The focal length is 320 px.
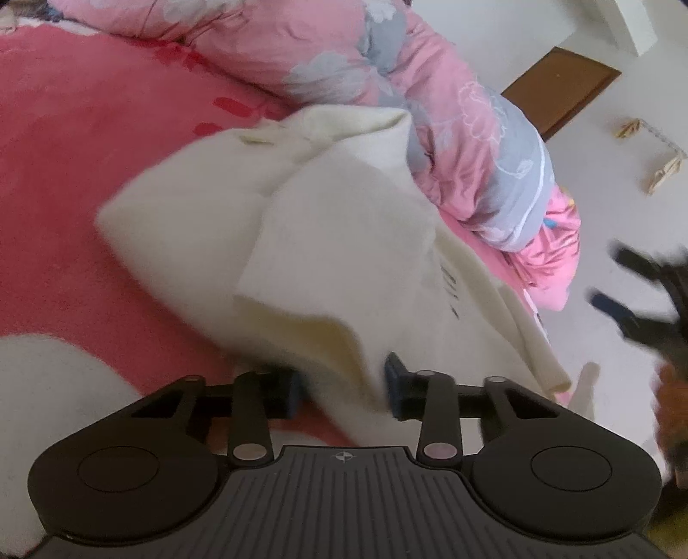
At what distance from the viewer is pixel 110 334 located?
9.7 centimetres

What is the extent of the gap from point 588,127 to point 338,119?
200.0cm

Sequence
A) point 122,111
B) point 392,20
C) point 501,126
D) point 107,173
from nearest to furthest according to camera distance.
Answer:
point 107,173 → point 122,111 → point 392,20 → point 501,126

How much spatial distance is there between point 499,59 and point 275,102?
2.555m

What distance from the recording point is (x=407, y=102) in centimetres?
44.8

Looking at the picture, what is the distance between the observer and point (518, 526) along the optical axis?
3.8 cm

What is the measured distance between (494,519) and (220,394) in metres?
0.078

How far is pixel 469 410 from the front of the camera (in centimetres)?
9.2

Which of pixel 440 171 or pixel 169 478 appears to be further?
pixel 440 171

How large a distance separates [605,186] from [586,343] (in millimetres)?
855

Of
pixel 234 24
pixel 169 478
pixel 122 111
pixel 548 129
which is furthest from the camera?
pixel 548 129

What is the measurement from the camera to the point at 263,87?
343mm

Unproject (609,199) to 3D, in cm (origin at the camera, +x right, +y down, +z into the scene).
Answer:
(136.2, -43.8, 120.7)

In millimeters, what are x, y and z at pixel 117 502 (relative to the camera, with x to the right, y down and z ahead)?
(-43, 41, 39)

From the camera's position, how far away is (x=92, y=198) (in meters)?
0.119

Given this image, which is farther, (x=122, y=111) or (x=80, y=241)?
(x=122, y=111)

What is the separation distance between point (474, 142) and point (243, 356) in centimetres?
50.1

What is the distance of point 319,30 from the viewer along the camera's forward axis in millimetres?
287

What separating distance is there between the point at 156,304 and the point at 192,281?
2.0cm

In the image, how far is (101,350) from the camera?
3.57 inches

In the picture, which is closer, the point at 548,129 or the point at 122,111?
the point at 122,111

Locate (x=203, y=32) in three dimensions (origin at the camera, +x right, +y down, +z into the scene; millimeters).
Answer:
(-172, -303, 270)

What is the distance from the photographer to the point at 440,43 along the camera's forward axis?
0.412m
